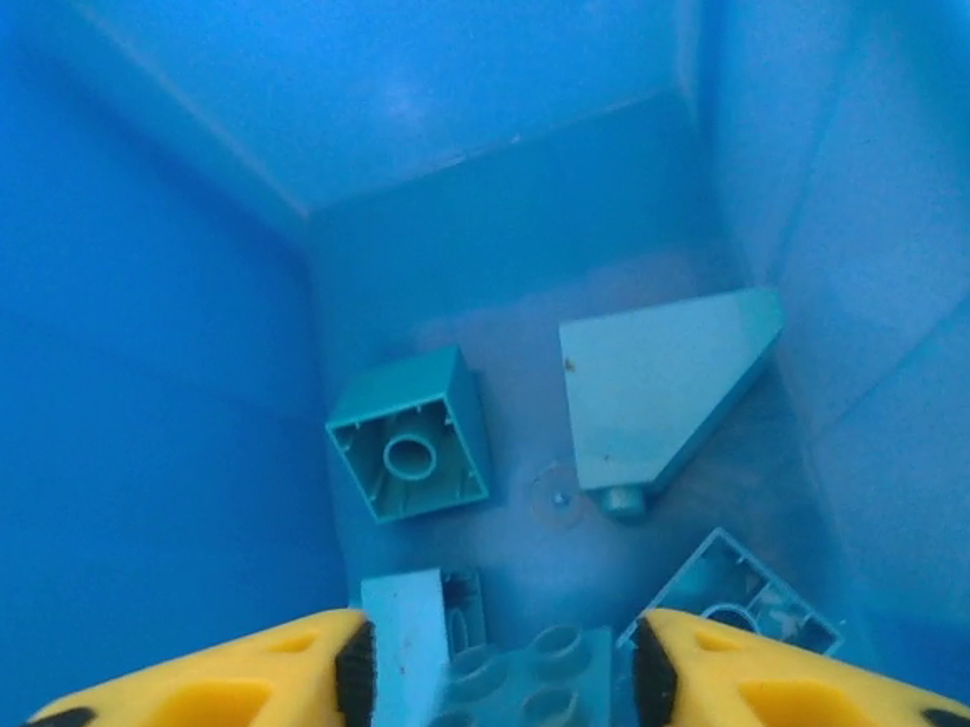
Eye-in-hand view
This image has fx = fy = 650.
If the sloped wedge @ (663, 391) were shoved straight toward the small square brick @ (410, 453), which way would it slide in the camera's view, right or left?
left
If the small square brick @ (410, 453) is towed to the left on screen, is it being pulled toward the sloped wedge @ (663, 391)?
no
